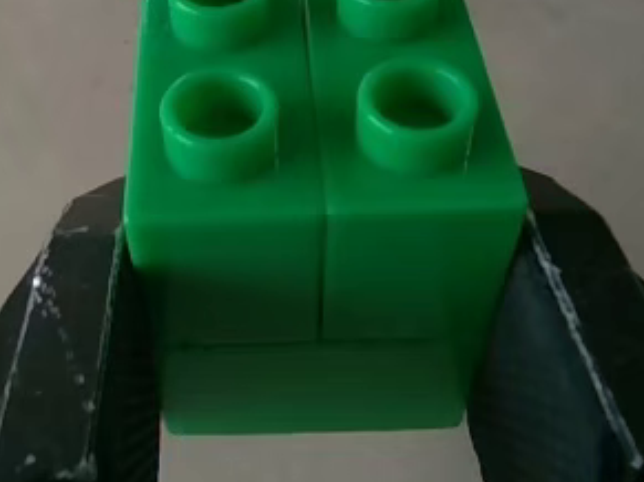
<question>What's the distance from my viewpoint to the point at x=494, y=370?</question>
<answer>3.3in</answer>
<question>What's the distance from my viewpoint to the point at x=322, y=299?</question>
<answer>3.1in</answer>
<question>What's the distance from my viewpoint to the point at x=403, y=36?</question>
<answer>3.2in</answer>
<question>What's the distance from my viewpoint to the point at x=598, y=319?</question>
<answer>2.7in</answer>
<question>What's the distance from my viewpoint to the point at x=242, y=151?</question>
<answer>2.8in</answer>
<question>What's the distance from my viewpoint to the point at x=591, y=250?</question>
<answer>2.9in</answer>
